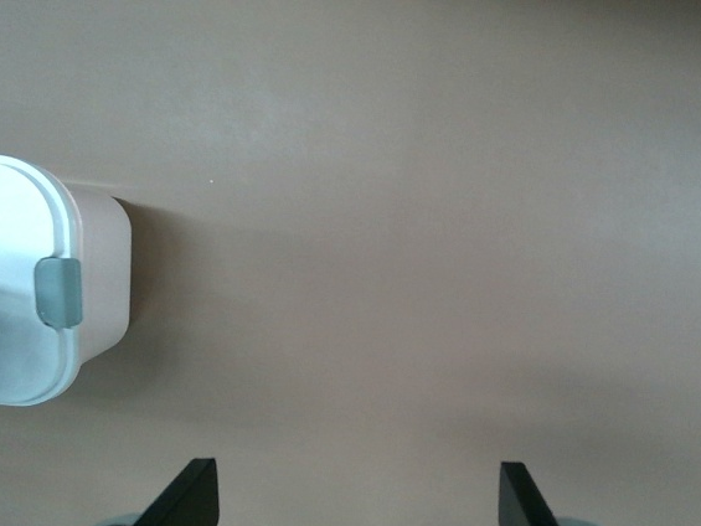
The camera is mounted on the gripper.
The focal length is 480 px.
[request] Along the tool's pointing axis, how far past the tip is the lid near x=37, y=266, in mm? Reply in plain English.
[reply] In the pointing direction, the distance still to close between the jaws and the lid near x=37, y=266 is 284mm.
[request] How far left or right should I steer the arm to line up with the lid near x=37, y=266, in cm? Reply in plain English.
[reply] The side offset from the fingertips to the lid near x=37, y=266 works out to 31.5cm left.
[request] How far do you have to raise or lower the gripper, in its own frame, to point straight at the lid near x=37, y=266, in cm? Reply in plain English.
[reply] In the gripper's frame, the vertical correction needed to align with the lid near x=37, y=266 is 5.8cm up.
